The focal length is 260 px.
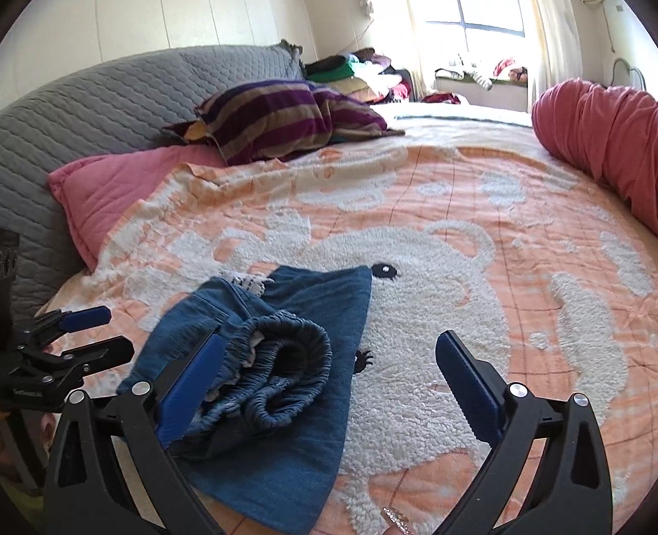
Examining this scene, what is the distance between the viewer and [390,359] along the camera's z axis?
0.647 ft

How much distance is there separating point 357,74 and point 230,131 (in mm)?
1361

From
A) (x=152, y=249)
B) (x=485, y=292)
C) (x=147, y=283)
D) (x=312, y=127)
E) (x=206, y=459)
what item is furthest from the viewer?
(x=312, y=127)

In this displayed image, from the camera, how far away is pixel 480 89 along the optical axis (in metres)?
1.812

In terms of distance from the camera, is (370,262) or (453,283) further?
(370,262)

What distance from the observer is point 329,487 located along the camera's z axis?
0.114 metres

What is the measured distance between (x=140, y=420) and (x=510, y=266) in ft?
1.089

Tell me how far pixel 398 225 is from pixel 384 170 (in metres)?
0.199

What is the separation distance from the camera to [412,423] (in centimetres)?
15.0

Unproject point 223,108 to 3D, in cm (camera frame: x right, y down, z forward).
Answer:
(-28.6, -43.0, 57.7)

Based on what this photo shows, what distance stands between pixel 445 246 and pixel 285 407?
25.5 centimetres

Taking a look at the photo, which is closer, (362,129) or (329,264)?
(329,264)

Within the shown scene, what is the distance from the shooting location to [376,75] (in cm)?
157.7

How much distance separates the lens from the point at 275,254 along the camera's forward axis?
35.2 centimetres

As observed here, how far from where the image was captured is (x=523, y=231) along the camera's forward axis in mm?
290

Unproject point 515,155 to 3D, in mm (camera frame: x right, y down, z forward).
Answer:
(453, -268, 475)

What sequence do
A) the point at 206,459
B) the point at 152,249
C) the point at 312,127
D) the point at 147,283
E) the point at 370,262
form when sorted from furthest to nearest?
the point at 312,127
the point at 152,249
the point at 147,283
the point at 370,262
the point at 206,459

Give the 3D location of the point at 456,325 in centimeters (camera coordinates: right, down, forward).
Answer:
(11.4, 5.2, 21.2)

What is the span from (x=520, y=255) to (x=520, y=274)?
3.8 centimetres

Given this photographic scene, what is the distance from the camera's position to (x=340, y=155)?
1.872 feet

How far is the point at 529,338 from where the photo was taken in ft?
0.585

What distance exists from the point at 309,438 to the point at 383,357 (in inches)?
3.54

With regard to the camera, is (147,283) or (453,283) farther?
(147,283)
